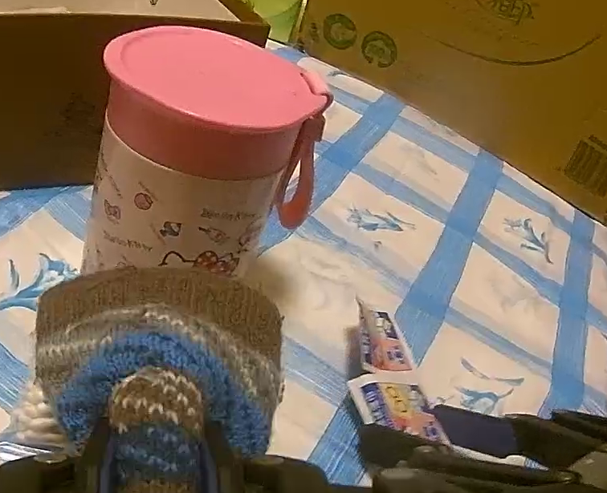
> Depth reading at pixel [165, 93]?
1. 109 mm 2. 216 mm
2
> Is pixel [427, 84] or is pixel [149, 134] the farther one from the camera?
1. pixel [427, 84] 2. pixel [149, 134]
1
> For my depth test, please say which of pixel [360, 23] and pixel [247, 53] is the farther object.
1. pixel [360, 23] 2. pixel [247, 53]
1
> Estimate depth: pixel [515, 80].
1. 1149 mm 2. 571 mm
2
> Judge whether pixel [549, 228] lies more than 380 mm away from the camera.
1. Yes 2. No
1
